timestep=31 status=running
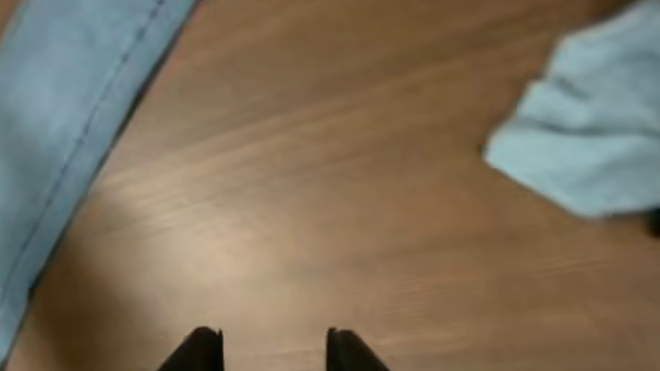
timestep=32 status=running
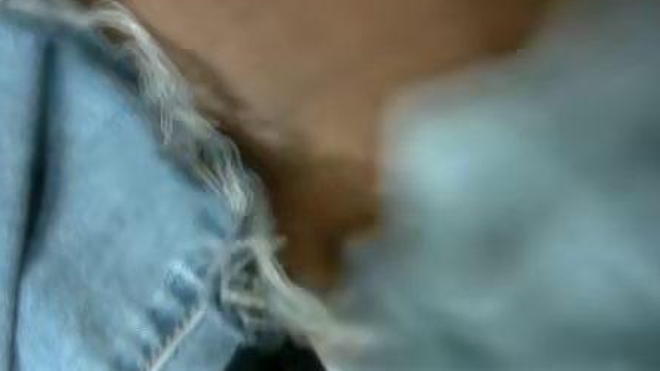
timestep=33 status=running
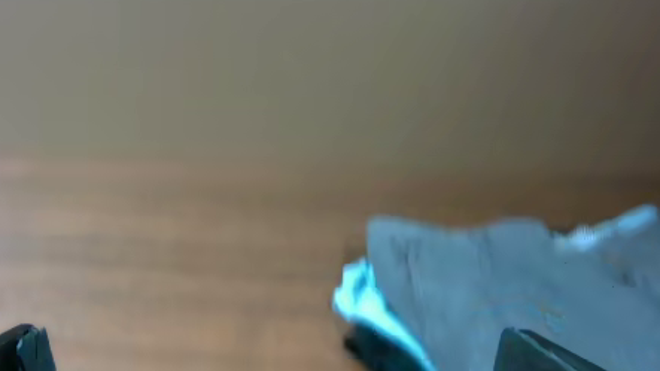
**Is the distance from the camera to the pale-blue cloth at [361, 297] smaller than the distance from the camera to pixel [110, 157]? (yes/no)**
Yes

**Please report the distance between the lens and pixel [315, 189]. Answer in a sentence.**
The camera is separated from pixel [315, 189] by 581 mm.

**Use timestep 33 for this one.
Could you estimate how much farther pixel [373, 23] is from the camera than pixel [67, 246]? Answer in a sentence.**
The offset in depth of pixel [373, 23] relative to pixel [67, 246] is 112 mm.

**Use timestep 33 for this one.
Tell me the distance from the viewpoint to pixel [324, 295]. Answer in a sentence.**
Pixel [324, 295] appears at a camera distance of 406 mm.

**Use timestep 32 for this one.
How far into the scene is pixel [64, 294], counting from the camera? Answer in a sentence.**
The distance from the camera to pixel [64, 294] is 125 mm.

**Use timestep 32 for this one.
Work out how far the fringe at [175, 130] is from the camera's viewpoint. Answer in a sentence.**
The depth of the fringe at [175, 130] is 107 mm.

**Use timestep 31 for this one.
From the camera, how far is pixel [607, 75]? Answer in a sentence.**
By my estimate, pixel [607, 75] is 240 mm from the camera.

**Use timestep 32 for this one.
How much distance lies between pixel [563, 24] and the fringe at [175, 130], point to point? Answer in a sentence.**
The actual distance between pixel [563, 24] and the fringe at [175, 130] is close to 79 mm.

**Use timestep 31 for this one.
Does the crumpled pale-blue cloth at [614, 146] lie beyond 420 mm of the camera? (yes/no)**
No

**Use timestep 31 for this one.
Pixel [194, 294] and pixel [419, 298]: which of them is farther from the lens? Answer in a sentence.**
Out of pixel [194, 294] and pixel [419, 298], the one further from the camera is pixel [194, 294].

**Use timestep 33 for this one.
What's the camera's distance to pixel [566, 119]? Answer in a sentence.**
By my estimate, pixel [566, 119] is 621 mm from the camera.

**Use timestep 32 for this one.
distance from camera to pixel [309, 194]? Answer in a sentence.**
Seen from the camera, pixel [309, 194] lies at a depth of 105 mm.

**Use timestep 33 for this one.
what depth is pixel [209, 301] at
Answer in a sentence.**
The z-distance from the camera to pixel [209, 301] is 388 mm.

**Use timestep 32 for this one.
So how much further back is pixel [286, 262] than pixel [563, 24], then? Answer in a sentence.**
Compared with pixel [563, 24], pixel [286, 262] is farther from the lens by 25 mm.

